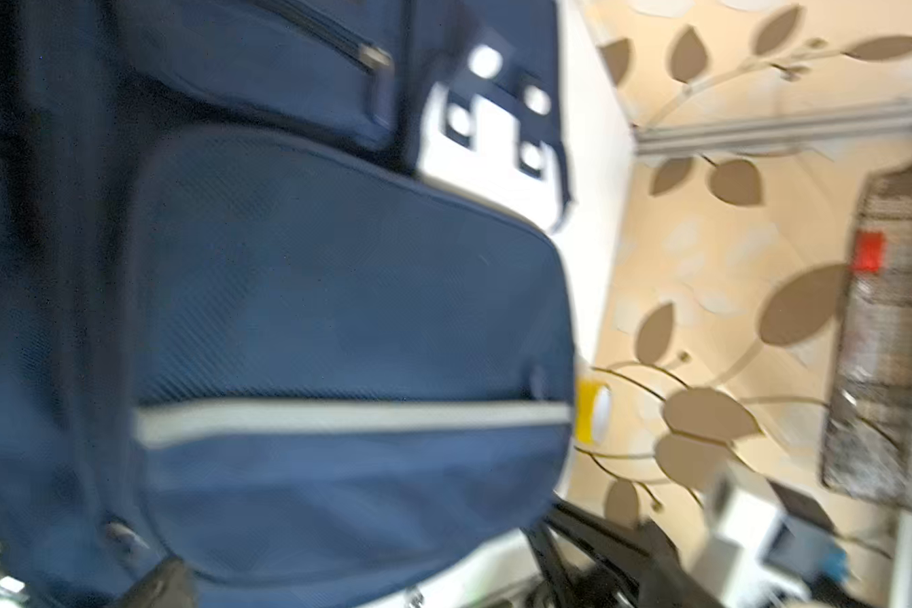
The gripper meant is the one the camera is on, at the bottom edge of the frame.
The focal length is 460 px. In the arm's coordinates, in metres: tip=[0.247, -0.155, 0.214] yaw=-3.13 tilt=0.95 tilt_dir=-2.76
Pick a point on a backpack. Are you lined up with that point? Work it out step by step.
Backpack: pixel (233, 352)
Spot straight below the gripper: (192, 453)
Error right in the picture ≈ 0.017 m
Error up in the picture ≈ 0.029 m
Picture right, in the arm's axes = (cos(yaw), sin(yaw)) = (cos(-3.13), sin(-3.13)) = (-1.000, -0.012)
Picture up, in the arm's axes = (-sin(yaw), cos(yaw)) = (0.012, -1.000)
Move = error right × picture right + error up × picture up = 0.017 × (-1.000, -0.012) + 0.029 × (0.012, -1.000) = (-0.017, -0.029) m
Goal = tip + move = (0.247, -0.155) + (-0.017, -0.029) = (0.230, -0.184) m
Length of the move = √((-0.017)² + (-0.029)²) = 0.034 m
Lined up (within 0.02 m)? 0.034 ≥ 0.02, so no
